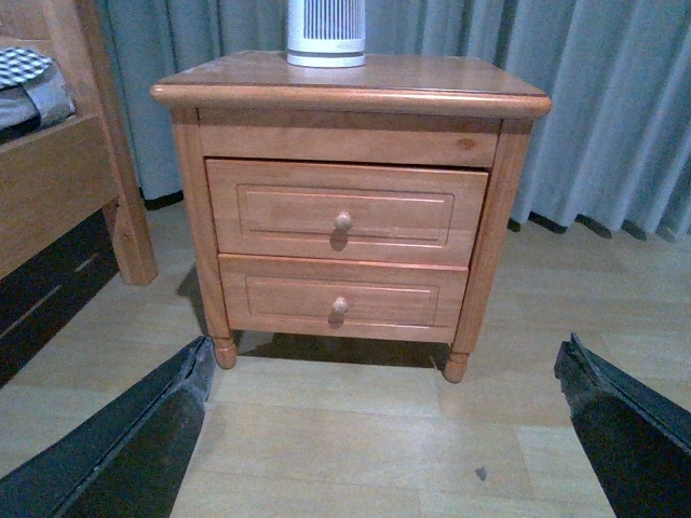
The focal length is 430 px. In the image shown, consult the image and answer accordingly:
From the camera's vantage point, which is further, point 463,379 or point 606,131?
point 606,131

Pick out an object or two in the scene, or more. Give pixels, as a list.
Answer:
- nightstand (411,91)

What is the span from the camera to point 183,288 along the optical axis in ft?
3.16

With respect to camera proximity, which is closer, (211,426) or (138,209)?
(211,426)

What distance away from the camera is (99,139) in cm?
77.0

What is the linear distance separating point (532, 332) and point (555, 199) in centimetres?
54.4

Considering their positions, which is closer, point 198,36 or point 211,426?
point 211,426

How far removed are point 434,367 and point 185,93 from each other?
1.938 feet

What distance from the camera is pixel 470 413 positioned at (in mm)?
690

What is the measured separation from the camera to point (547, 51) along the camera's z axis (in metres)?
1.01

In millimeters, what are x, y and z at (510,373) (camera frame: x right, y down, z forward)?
(294, 193, 764)

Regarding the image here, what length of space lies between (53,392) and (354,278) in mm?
531

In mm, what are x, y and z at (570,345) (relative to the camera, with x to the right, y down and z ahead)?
(51, 18, 97)

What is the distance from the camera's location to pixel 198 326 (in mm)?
851

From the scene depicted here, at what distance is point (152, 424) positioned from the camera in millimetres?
75

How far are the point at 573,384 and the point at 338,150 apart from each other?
469 millimetres

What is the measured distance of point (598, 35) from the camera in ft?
3.31

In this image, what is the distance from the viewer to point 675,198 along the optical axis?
4.035 ft
